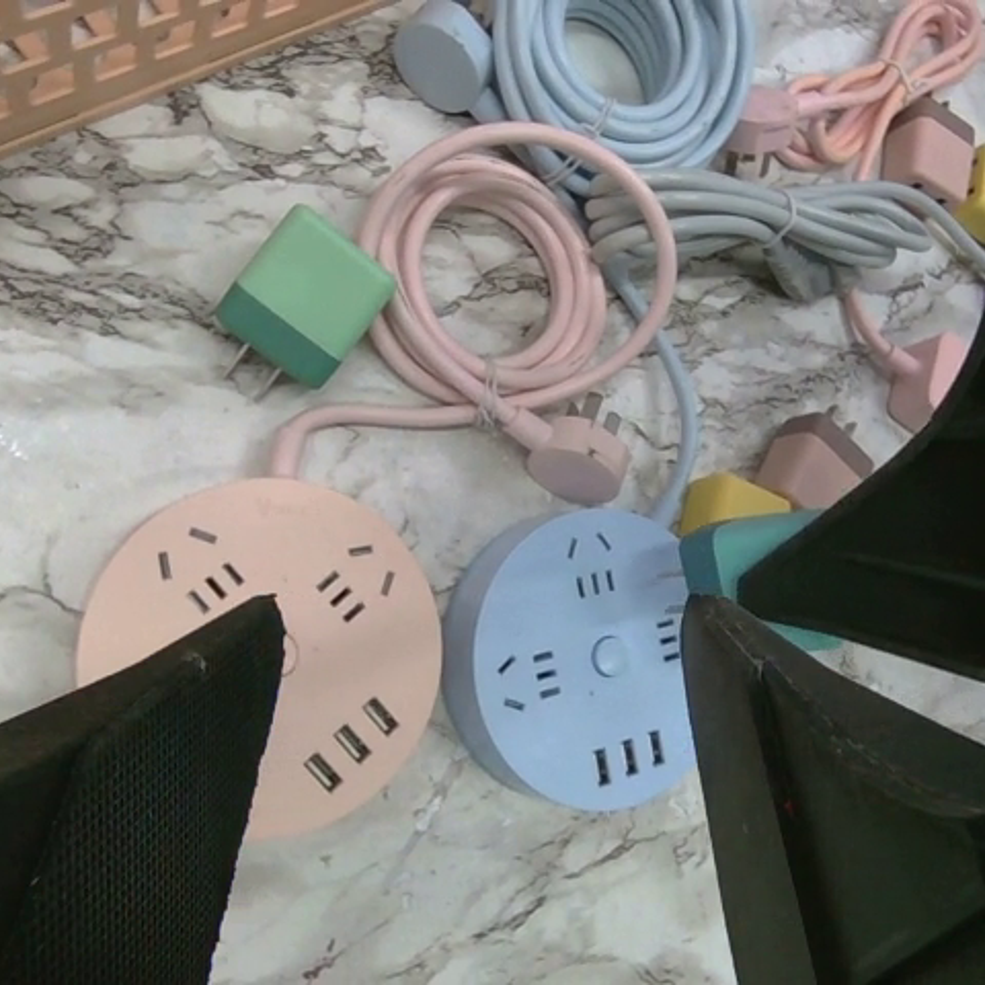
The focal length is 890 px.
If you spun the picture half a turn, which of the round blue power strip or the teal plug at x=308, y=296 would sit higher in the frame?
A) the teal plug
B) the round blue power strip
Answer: B
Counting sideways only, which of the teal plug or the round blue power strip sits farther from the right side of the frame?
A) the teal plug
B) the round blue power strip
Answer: A
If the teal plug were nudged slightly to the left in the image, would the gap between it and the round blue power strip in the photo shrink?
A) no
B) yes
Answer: A
